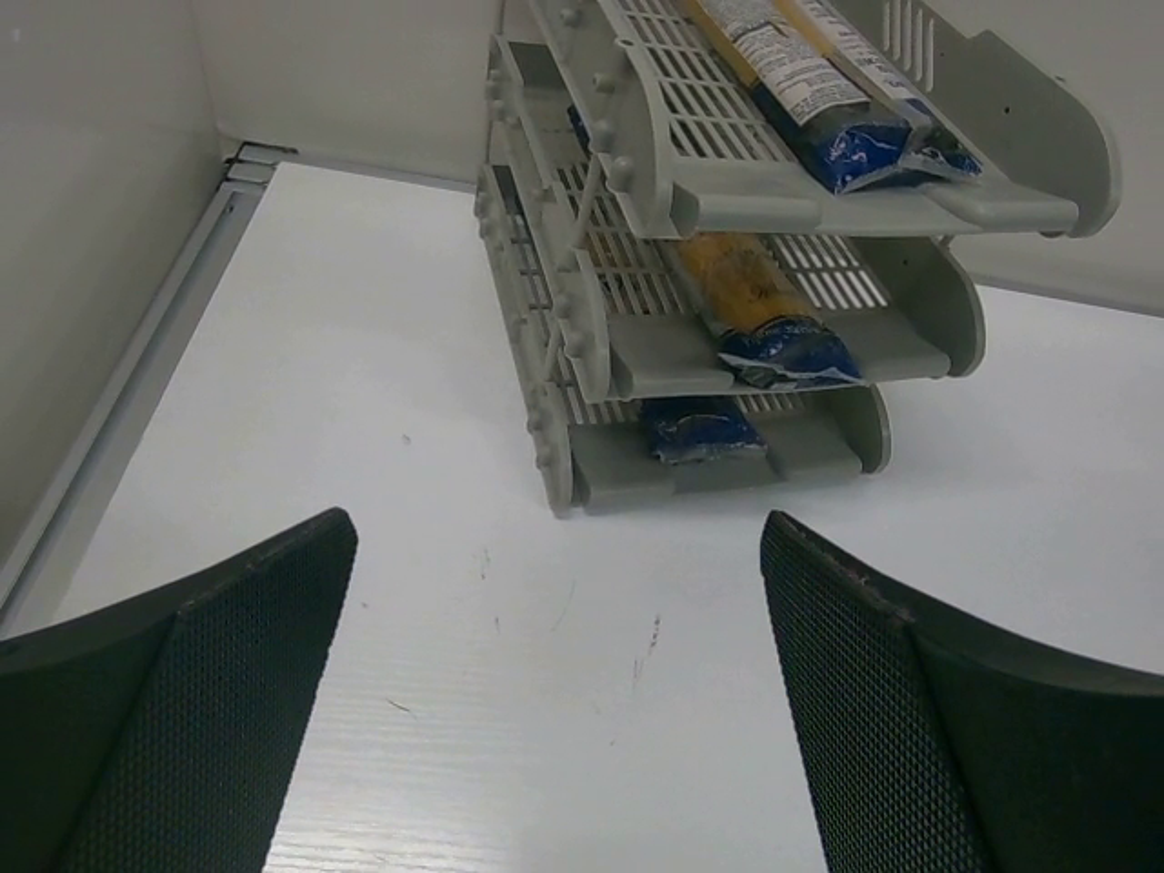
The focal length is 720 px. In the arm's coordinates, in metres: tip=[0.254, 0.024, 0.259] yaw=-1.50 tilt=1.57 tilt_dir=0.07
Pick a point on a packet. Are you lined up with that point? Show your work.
Packet: pixel (688, 428)
Spot straight below the gripper: (470, 804)
Offset right in the picture ≈ 0.111 m
Offset up in the picture ≈ 0.213 m
Picture right, in the arm's axes = (cos(yaw), sin(yaw)) = (cos(-1.50), sin(-1.50)) = (0.071, -0.997)
Picture up, in the arm's axes = (-sin(yaw), cos(yaw)) = (0.997, 0.071)
Move = offset right · picture right + offset up · picture up = 0.111 · (0.071, -0.997) + 0.213 · (0.997, 0.071) = (0.220, -0.096) m
Goal = tip + move = (0.254, 0.024) + (0.220, -0.096) = (0.474, -0.072) m
Distance to move = √(0.220² + (-0.096)²) = 0.240 m
Lined up (within 0.02 m)? 0.240 ≥ 0.02, so no
